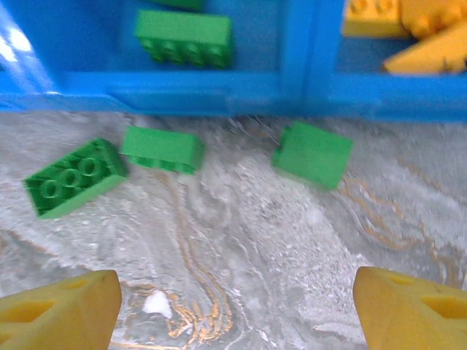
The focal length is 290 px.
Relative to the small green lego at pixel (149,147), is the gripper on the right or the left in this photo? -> right
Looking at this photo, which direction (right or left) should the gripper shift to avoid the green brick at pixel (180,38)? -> right
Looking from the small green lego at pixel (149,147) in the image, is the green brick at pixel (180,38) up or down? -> up
